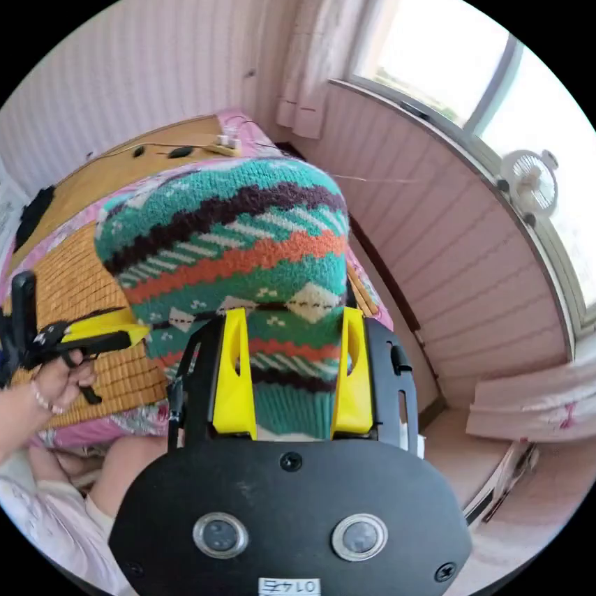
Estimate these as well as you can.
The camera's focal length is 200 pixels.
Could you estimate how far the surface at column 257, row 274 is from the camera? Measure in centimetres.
10.3
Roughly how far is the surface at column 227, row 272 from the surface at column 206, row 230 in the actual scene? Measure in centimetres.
2.6
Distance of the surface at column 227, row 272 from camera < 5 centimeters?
No.
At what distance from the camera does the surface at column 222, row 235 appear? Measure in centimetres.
9.6
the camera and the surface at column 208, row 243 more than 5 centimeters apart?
Yes.
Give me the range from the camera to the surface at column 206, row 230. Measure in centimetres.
9.5
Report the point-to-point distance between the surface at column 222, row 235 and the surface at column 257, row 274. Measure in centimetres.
2.8
